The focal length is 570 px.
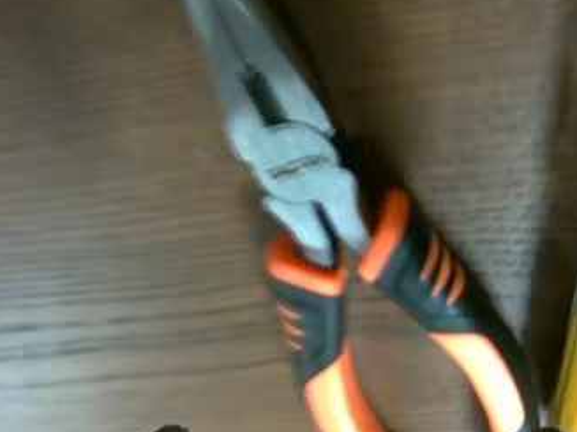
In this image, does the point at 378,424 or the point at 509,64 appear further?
the point at 378,424

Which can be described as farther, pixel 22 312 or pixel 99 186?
pixel 22 312

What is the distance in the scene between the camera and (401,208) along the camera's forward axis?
0.11 metres

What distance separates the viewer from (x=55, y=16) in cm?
12.0

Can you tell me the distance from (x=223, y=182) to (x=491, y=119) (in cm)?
5.9

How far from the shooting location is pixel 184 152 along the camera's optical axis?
12.8cm

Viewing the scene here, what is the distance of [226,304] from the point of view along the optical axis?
0.477 ft

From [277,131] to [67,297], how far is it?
80 mm

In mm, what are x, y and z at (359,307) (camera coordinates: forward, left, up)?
(139, -18, -23)

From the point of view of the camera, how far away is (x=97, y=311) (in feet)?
0.51

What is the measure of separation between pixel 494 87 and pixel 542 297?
0.05m

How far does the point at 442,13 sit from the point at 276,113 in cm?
3.6

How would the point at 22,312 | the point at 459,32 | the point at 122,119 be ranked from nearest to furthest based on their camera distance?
the point at 459,32 < the point at 122,119 < the point at 22,312

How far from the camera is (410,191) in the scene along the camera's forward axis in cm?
12.2

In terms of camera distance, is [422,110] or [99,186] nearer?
[422,110]

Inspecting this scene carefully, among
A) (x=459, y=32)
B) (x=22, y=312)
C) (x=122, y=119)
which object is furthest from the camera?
(x=22, y=312)

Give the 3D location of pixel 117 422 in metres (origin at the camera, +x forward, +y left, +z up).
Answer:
(0.174, 0.050, -0.061)

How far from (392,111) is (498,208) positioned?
1.24 inches

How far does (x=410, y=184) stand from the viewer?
121mm

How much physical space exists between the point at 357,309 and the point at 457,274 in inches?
1.19

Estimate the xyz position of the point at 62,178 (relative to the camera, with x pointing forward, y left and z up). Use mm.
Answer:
(137, 51, 8)

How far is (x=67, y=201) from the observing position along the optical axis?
140 millimetres

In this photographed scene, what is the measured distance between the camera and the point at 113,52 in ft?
0.40
